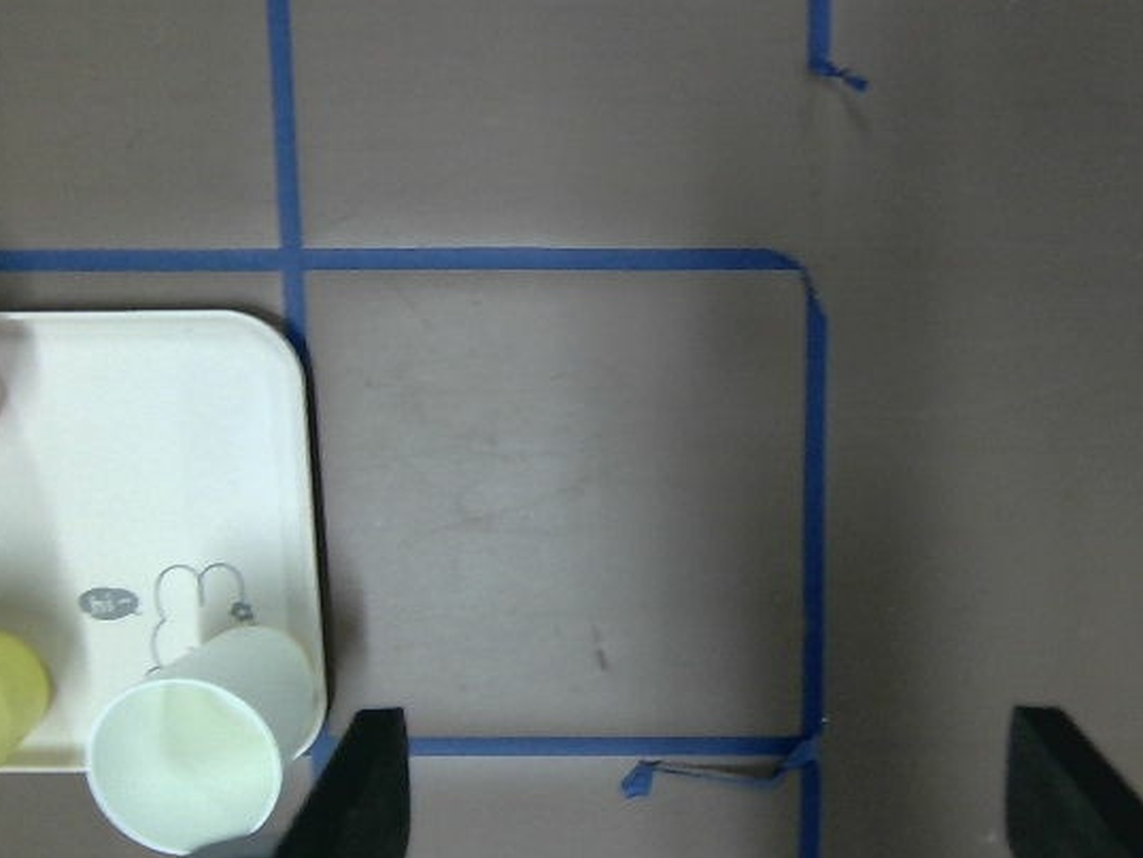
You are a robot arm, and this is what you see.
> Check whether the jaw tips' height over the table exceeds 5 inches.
Yes.
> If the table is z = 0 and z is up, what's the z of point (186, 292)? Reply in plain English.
It's 0.0 inches up.
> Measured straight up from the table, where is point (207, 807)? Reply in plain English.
Its height is 2.3 inches.
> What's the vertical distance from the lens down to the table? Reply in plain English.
The camera is at 17.9 inches.
